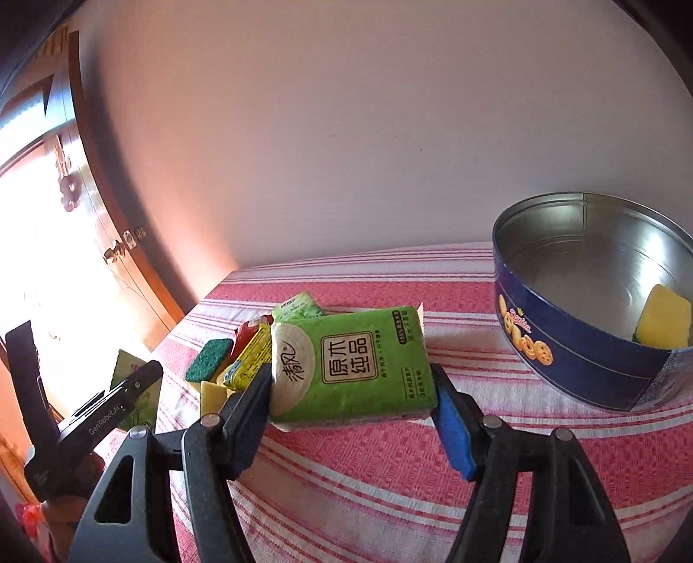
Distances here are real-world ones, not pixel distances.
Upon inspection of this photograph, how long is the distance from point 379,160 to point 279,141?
6.53 inches

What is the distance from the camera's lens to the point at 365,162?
0.333 meters

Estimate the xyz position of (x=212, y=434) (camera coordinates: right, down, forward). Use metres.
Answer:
(-0.040, 0.040, 0.063)

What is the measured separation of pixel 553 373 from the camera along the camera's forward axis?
137 mm

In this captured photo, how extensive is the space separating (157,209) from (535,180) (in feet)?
2.878

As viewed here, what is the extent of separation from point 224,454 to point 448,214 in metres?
0.359

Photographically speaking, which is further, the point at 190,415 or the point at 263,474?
the point at 190,415

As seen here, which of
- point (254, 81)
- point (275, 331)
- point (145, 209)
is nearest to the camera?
point (275, 331)

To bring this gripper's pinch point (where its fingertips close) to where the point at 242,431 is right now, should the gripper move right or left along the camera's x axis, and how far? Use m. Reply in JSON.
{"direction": "left", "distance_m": 0.033}

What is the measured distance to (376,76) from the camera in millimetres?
246

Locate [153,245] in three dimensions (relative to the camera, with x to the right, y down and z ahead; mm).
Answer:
(-688, -184, 740)

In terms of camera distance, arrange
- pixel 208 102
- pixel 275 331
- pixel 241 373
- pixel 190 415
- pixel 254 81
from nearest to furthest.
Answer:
1. pixel 275 331
2. pixel 241 373
3. pixel 190 415
4. pixel 254 81
5. pixel 208 102

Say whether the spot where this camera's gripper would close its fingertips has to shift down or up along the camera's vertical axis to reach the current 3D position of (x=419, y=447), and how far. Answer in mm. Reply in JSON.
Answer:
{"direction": "down", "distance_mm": 61}

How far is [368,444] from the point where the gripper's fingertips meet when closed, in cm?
7.6

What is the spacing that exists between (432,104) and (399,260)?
0.705 ft

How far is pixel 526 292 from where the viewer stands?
0.470ft

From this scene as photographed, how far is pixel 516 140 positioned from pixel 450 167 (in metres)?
0.097

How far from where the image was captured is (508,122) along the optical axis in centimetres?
22.0

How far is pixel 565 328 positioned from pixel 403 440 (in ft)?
0.412

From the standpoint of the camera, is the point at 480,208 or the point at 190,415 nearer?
the point at 190,415

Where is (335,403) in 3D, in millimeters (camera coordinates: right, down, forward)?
(-5, 38, 91)

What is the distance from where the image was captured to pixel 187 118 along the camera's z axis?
14.85 inches

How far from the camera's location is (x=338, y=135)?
320mm

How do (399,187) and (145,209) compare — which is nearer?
(399,187)

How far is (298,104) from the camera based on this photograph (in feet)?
1.002

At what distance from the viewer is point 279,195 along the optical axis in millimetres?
425

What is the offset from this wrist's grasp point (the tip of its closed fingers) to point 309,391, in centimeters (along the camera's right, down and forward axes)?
(-1.6, -0.2, -3.6)
